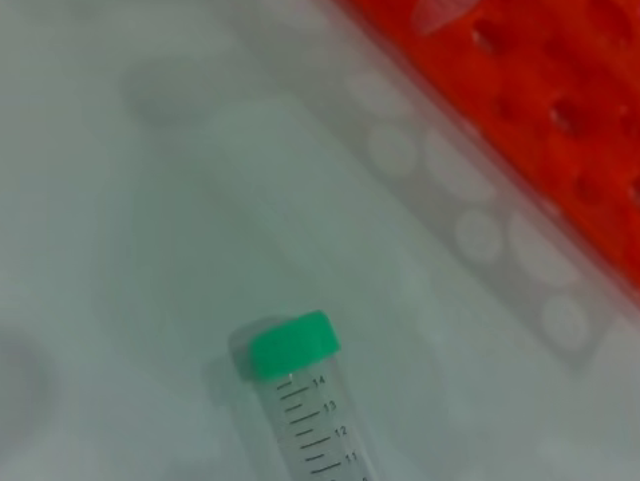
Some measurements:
Actual length of the cap near column 301, row 342, please. Report lengths in centimetres. Roughly is fine. Say it as you would aloud.

two centimetres

Is the cap near column 301, row 342's width under 2.2 centimetres? Return a boolean.

true

